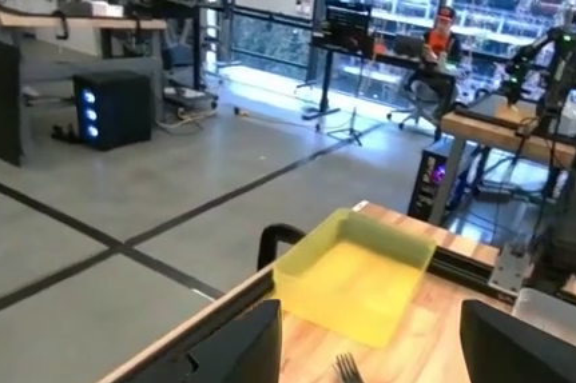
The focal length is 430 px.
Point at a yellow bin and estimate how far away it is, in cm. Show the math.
Pixel: (348, 272)
Opposite edges: (294, 246), (412, 299)
Size in the image = √((412 - 294)² + (299 - 246)²) = 129 px
Actual size ≈ 20.6 cm
Depth = focal length × actual size / size in the image = 430 × 20.6 / 129 = 68.7 cm
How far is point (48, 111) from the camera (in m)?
3.214
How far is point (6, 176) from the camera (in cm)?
251.8
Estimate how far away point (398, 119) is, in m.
4.771
